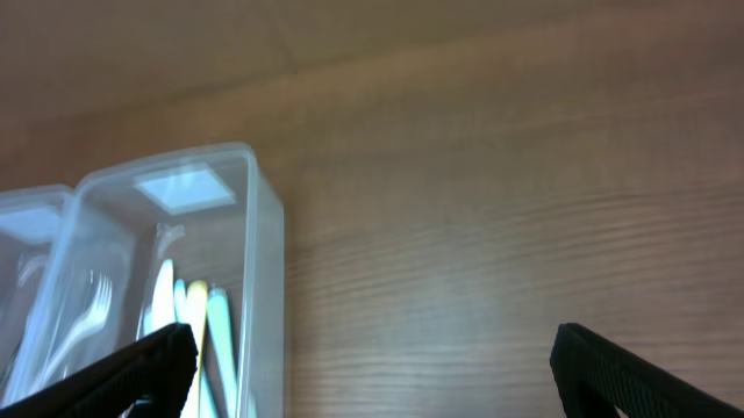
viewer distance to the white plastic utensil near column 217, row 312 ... 37.3 cm
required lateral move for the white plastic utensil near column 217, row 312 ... left
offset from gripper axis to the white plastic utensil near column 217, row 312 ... left by 15.1 cm; down by 17.9 cm
